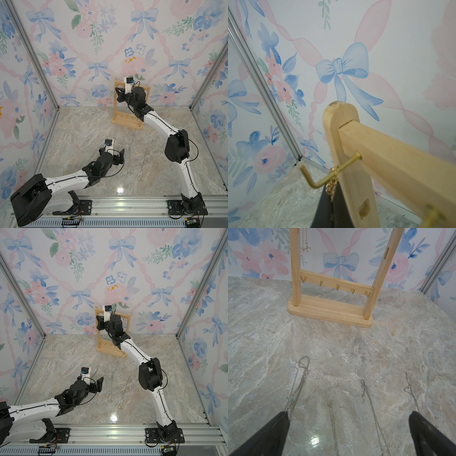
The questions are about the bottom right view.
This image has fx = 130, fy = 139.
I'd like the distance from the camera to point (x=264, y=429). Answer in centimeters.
7.7

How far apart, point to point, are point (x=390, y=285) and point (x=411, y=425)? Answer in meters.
0.667

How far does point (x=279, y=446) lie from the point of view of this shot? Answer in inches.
3.3

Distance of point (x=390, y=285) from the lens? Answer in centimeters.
63.7

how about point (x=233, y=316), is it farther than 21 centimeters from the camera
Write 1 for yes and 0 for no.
1

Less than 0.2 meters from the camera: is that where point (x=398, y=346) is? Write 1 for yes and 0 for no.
0

